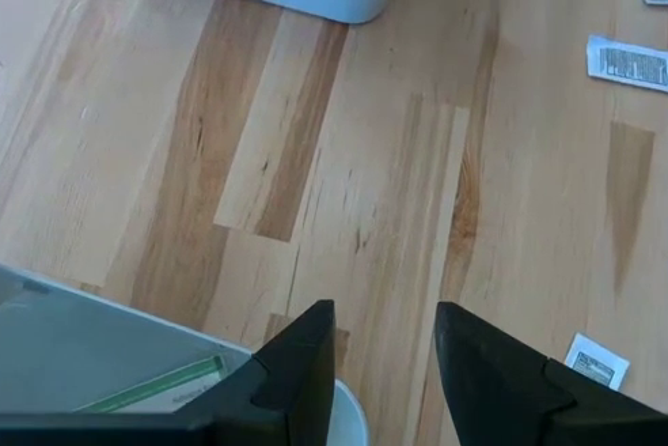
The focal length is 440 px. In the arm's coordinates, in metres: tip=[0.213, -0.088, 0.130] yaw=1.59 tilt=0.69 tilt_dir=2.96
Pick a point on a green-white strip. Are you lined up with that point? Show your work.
Green-white strip: pixel (164, 384)
Going straight down, the gripper lands at: (333, 365)
Offset right in the picture ≈ -0.085 m
Offset up in the picture ≈ -0.010 m
Picture right, in the arm's axes = (cos(yaw), sin(yaw)) = (cos(1.59), sin(1.59)) = (-0.019, 1.000)
Picture up, in the arm's axes = (-sin(yaw), cos(yaw)) = (-1.000, -0.019)
Move = offset right × picture right + offset up × picture up = -0.085 × (-0.019, 1.000) + (-0.010) × (-1.000, -0.019) = (0.012, -0.085) m
Goal = tip + move = (0.213, -0.088) + (0.012, -0.085) = (0.225, -0.173) m
Length of the move = √(0.012² + (-0.085)²) = 0.086 m
Lined up (within 0.02 m)? 0.086 ≥ 0.02, so no
